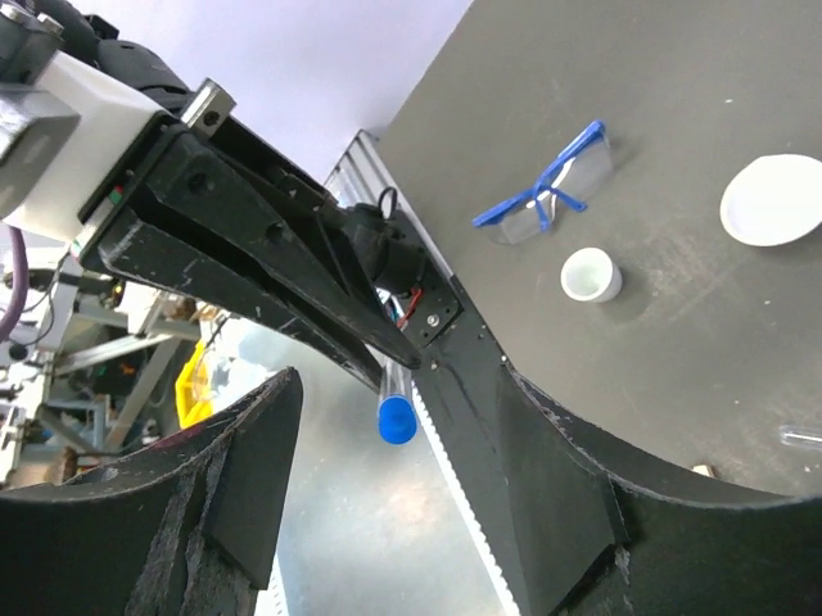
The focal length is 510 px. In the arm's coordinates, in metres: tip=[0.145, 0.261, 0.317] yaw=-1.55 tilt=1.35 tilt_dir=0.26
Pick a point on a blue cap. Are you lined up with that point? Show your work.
Blue cap: pixel (394, 413)
Where the gripper would land if lowered vertically: (717, 453)
Gap right in the image ≈ -0.019 m
Gap up in the image ≈ -0.005 m (measured in the arm's xy plane; from this camera angle, the point appears above the landing spot)
Image right, in the arm's axes = (cos(yaw), sin(yaw)) = (cos(-1.55), sin(-1.55)) = (0.021, -1.000)
Image up, in the arm's axes = (-sin(yaw), cos(yaw)) = (1.000, 0.021)
Move = gap right · image right + gap up · image up = -0.019 · (0.021, -1.000) + (-0.005) · (1.000, 0.021) = (-0.005, 0.019) m
New position = tip + move = (0.145, 0.261) + (-0.005, 0.019) = (0.140, 0.280) m
Distance to move = √((-0.005)² + 0.019²) = 0.01965 m
Lined up (within 0.02 m)? 0.01965 < 0.02, so yes
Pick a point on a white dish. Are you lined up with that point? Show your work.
White dish: pixel (772, 202)
Where the gripper would land if lowered vertically: (717, 453)
Gap right in the image ≈ 0.074 m
Gap up in the image ≈ 0.163 m
Image right, in the arm's axes = (cos(yaw), sin(yaw)) = (cos(-1.55), sin(-1.55)) = (0.021, -1.000)
Image up, in the arm's axes = (-sin(yaw), cos(yaw)) = (1.000, 0.021)
Move = gap right · image right + gap up · image up = 0.074 · (0.021, -1.000) + 0.163 · (1.000, 0.021) = (0.165, -0.071) m
New position = tip + move = (0.145, 0.261) + (0.165, -0.071) = (0.310, 0.190) m
Distance to move = √(0.165² + (-0.071)²) = 0.180 m
Lined up (within 0.02 m)? 0.180 ≥ 0.02, so no
